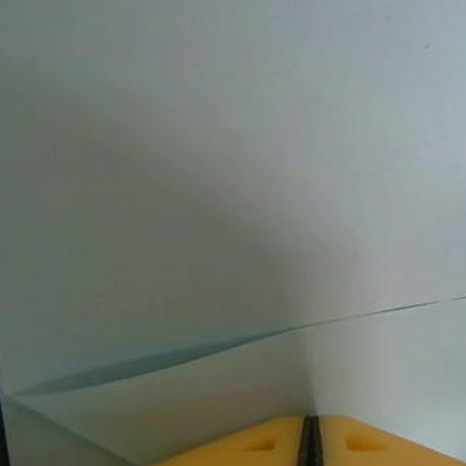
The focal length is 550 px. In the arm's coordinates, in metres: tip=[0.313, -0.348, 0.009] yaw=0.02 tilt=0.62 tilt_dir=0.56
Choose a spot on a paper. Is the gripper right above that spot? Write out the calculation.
Paper: pixel (451, 376)
Spot straight below the gripper: (306, 437)
Offset right in the picture ≈ 0.034 m
Offset up in the picture ≈ 0.004 m
Picture right, in the arm's axes = (cos(yaw), sin(yaw)) = (cos(0.02), sin(0.02)) = (1.000, 0.020)
Picture up, in the arm's axes = (-sin(yaw), cos(yaw)) = (-0.020, 1.000)
Move = offset right × picture right + offset up × picture up = 0.034 × (1.000, 0.020) + 0.004 × (-0.020, 1.000) = (0.034, 0.005) m
Goal = tip + move = (0.313, -0.348) + (0.034, 0.005) = (0.347, -0.343) m
Distance to move = √(0.034² + 0.005²) = 0.034 m
Lined up (within 0.02 m)? 0.034 ≥ 0.02, so no
